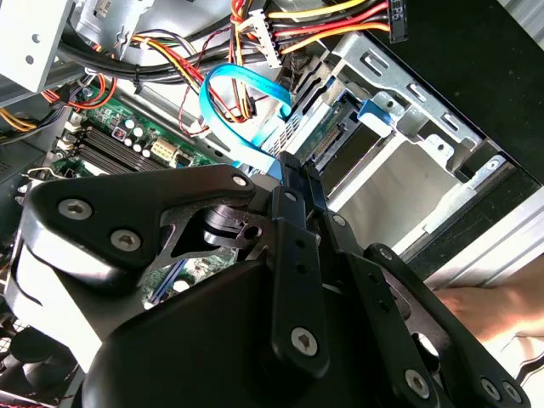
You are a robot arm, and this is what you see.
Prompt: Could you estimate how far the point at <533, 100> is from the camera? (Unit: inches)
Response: 5.4 inches.

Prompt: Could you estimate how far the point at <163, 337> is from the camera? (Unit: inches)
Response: 2.4 inches.

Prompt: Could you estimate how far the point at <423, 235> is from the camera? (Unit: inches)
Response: 7.1 inches.

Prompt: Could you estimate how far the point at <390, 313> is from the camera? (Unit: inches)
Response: 3.3 inches.

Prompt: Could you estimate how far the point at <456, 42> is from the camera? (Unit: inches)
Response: 5.0 inches.

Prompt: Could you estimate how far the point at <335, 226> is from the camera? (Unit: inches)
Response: 4.8 inches.

